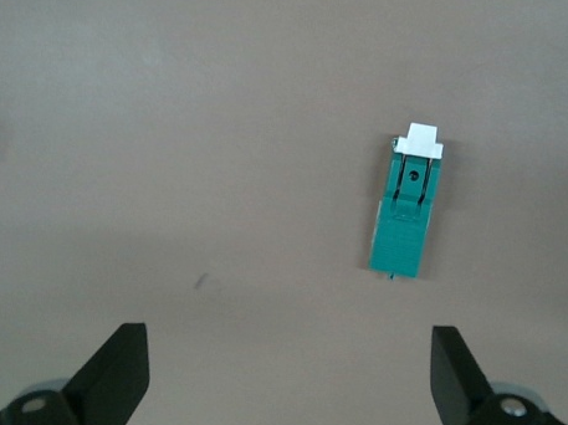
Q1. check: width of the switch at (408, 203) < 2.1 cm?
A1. No

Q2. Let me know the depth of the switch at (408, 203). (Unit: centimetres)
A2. 41.8 cm

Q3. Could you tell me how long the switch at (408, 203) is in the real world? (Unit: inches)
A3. 5.3 in

